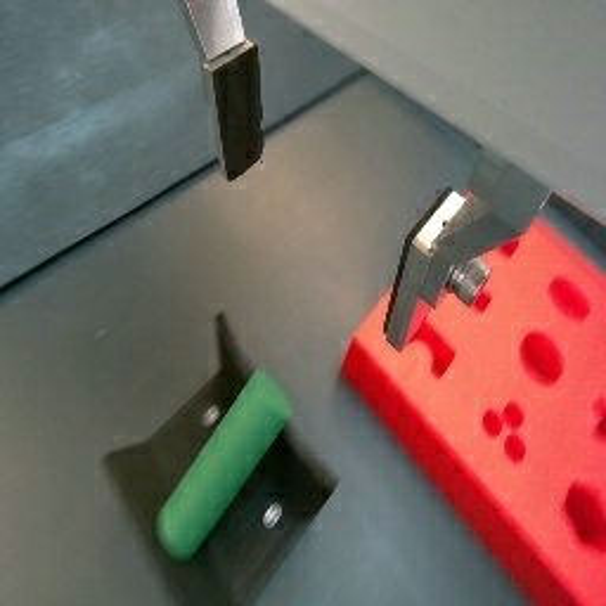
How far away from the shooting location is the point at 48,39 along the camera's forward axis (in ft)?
1.092

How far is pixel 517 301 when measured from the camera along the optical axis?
33.6 centimetres

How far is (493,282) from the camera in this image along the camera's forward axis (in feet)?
1.122

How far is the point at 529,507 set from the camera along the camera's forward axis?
260mm

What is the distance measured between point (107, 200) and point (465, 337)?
1.148 ft

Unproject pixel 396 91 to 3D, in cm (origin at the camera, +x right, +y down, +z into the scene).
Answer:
(14.6, -23.2, 53.5)

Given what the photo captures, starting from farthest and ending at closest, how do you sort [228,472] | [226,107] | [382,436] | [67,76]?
[67,76], [382,436], [228,472], [226,107]

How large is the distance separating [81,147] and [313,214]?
0.238 meters

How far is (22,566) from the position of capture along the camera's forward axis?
0.824ft

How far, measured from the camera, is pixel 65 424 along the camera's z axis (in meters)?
0.292

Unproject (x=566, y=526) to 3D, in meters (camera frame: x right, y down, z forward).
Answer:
(0.191, 0.118, 0.258)

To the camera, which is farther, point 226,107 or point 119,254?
point 119,254

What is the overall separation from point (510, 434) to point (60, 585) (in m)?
0.334

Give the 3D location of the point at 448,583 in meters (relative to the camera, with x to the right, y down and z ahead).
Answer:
(0.116, 0.161, 0.279)

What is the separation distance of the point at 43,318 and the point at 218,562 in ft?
0.730

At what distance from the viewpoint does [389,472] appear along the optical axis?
0.309 meters

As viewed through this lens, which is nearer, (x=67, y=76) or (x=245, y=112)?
(x=245, y=112)

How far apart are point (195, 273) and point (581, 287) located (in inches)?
14.80

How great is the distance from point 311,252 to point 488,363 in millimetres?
187

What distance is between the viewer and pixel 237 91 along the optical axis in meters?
0.144

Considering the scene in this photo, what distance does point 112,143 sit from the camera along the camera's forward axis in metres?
0.365

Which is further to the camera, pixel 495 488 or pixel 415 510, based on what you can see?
pixel 415 510

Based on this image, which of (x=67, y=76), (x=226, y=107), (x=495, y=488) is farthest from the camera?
(x=67, y=76)
